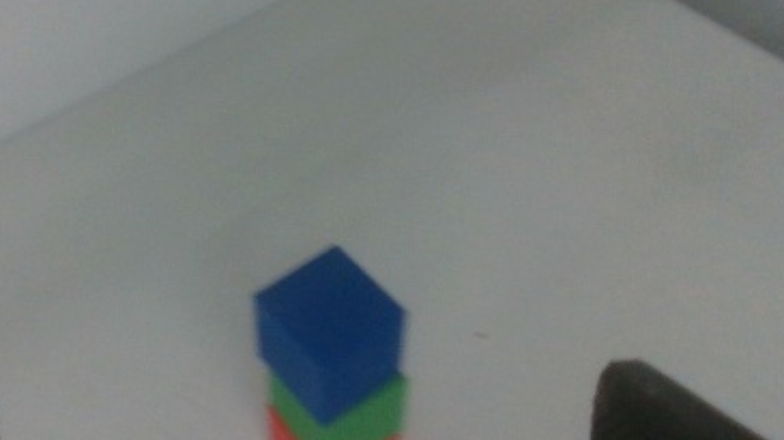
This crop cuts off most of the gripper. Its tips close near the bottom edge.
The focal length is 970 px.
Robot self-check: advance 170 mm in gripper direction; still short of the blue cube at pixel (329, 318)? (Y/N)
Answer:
Y
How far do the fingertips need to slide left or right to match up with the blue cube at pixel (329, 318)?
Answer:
right 0.025 m
